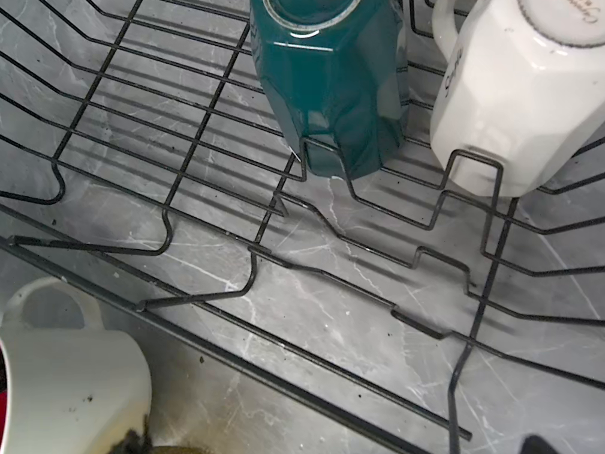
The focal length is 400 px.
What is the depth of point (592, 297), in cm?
25.5
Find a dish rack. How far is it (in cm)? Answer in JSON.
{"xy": [175, 132], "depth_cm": 30.8}
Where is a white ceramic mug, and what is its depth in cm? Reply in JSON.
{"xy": [11, 450], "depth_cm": 18.6}
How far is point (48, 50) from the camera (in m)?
0.379
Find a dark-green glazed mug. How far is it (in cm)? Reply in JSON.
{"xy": [327, 27], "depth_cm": 16.7}
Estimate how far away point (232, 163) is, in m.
0.317
